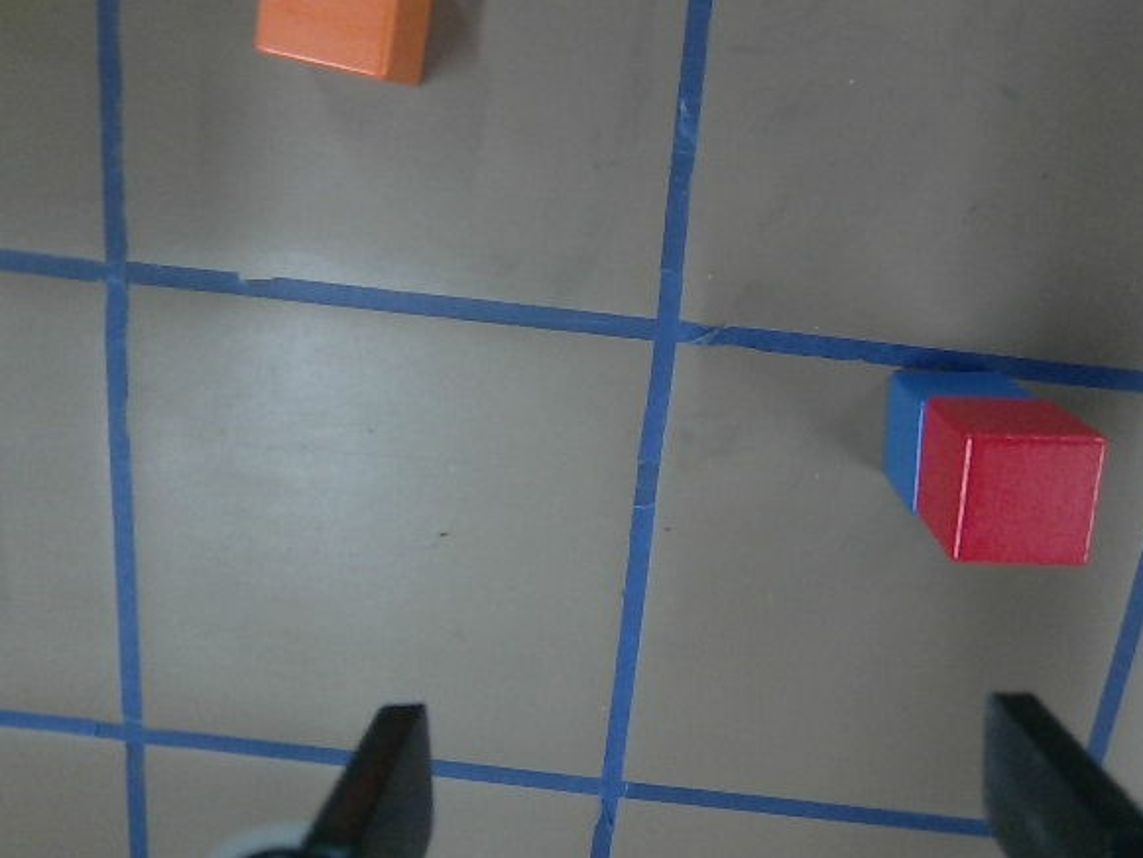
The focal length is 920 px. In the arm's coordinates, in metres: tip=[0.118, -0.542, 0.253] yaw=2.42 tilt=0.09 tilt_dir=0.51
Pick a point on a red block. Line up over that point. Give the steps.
Red block: at (1012, 467)
Going straight down, the gripper lands at: (677, 408)
Offset right in the picture ≈ 0.115 m
Offset up in the picture ≈ -0.003 m
Picture right, in the arm's axes = (cos(yaw), sin(yaw)) = (cos(2.42), sin(2.42)) = (-0.751, 0.661)
Picture up, in the arm's axes = (-sin(yaw), cos(yaw)) = (-0.661, -0.751)
Move = offset right * picture right + offset up * picture up = 0.115 * (-0.751, 0.661) + (-0.003) * (-0.661, -0.751) = (-0.084, 0.078) m
Goal = tip + move = (0.118, -0.542) + (-0.084, 0.078) = (0.034, -0.464) m
Distance to move = sqrt((-0.084)^2 + 0.078^2) = 0.115 m
Lined up to begin with (within 0.02 m)? 0.115 >= 0.02, so no
